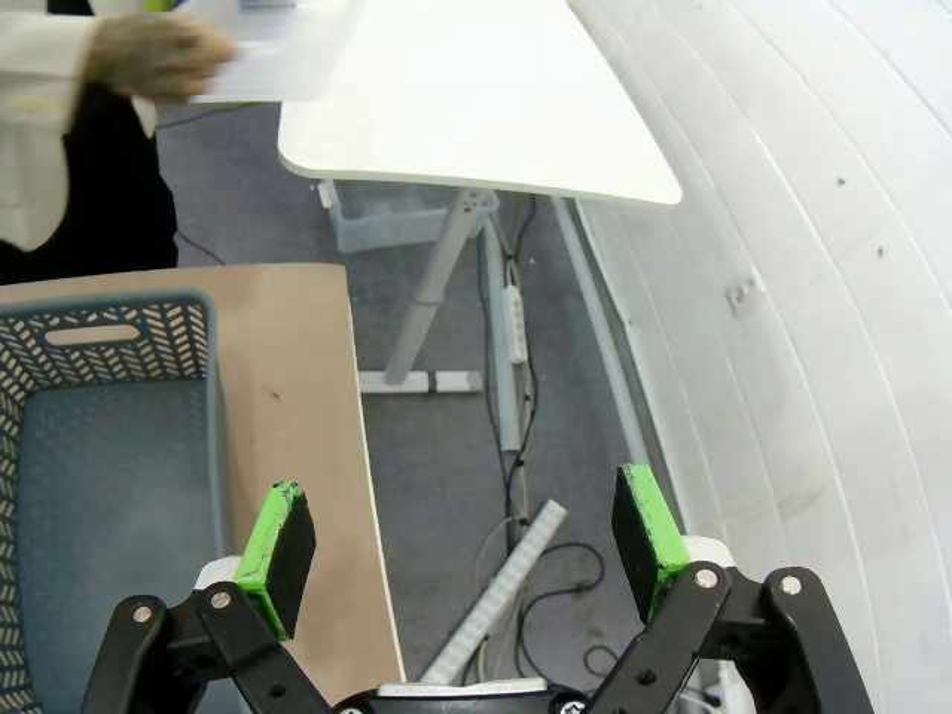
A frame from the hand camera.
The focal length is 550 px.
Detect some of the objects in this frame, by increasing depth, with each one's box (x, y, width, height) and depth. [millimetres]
gray plastic basket: [0, 292, 232, 422]; 372 mm
white power strip: [419, 500, 148, 184]; 1256 mm
black cable: [515, 541, 90, 140]; 1272 mm
white power strip: [503, 286, 25, 80]; 1604 mm
clear plastic bin: [320, 180, 180, 74]; 1614 mm

